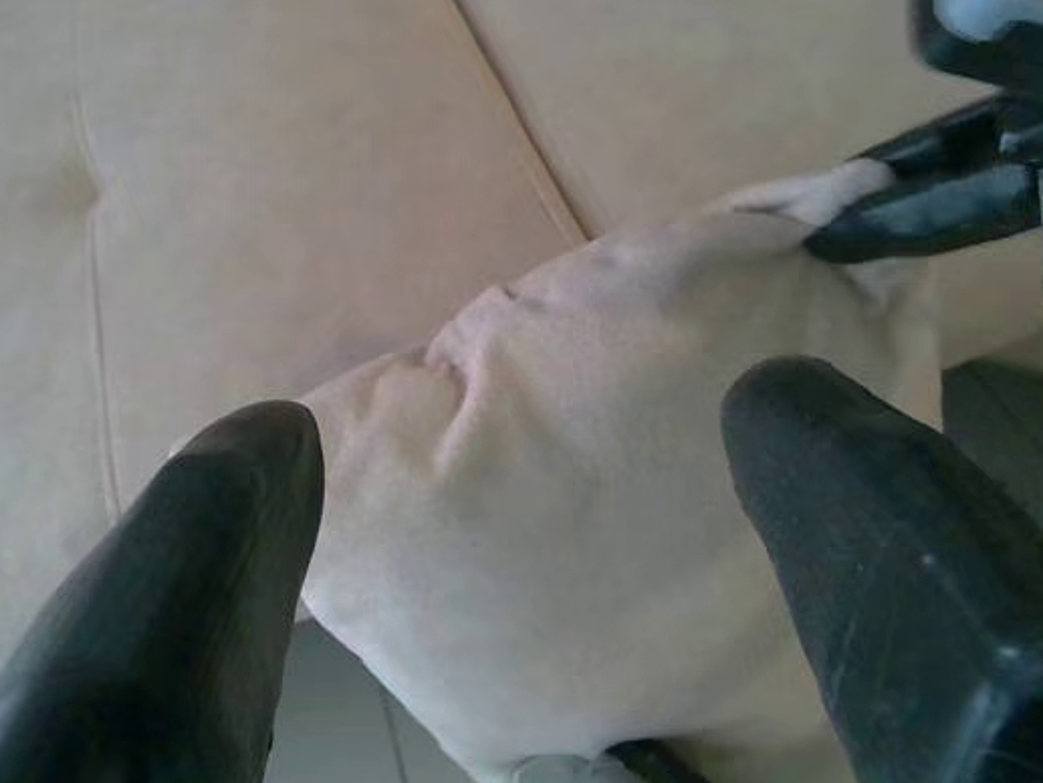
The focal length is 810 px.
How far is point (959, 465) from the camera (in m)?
0.070
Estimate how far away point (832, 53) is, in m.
0.429
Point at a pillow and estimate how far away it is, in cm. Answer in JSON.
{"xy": [606, 422], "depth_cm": 26.8}
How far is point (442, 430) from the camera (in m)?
0.282
